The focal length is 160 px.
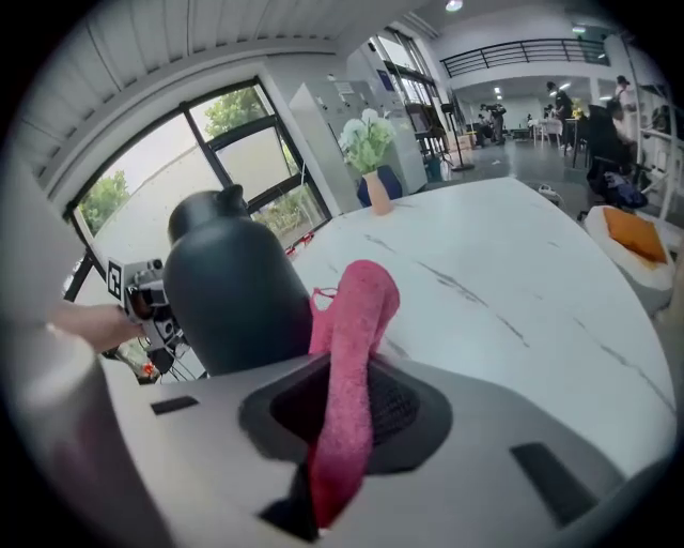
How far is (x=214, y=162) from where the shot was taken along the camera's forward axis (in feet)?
3.89

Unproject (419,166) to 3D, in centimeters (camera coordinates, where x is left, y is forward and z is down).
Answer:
(-103.2, 197.2, -151.3)

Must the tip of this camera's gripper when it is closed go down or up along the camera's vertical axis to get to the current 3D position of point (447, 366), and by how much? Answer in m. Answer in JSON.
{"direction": "down", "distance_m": 0.038}

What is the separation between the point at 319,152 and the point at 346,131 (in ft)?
4.71

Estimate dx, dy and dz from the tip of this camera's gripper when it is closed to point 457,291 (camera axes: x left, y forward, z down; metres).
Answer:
(-0.148, 0.076, -0.027)

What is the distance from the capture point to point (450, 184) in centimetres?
192.0

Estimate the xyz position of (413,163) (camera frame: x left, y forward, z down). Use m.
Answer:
(-0.901, 1.895, -1.495)

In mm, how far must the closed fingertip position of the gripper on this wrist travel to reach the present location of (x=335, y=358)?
19

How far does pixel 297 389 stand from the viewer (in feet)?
0.21

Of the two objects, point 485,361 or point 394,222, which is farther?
point 394,222

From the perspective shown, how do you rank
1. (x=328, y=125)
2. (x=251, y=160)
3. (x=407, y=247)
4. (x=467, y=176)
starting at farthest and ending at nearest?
(x=467, y=176) → (x=251, y=160) → (x=328, y=125) → (x=407, y=247)

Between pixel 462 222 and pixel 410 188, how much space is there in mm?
2071

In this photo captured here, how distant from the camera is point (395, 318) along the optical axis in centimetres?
19.7

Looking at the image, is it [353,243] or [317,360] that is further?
[353,243]

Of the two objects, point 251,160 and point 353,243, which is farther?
point 251,160

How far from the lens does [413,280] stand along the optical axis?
0.23 m

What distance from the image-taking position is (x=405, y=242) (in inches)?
12.50

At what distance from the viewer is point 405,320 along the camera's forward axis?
0.19 metres

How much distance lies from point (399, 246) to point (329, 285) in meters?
0.16

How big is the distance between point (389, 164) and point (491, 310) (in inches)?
81.38

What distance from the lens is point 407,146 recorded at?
1.79 meters

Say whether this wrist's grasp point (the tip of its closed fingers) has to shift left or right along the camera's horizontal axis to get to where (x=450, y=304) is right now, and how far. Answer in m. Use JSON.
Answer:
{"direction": "right", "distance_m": 0.132}

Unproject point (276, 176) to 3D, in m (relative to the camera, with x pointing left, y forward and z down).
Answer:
(0.867, 1.691, -1.154)

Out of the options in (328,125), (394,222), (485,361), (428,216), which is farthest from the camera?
(328,125)

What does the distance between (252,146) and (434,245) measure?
2208 millimetres

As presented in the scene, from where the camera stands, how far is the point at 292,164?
175.5 cm

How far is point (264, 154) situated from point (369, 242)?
6.677ft
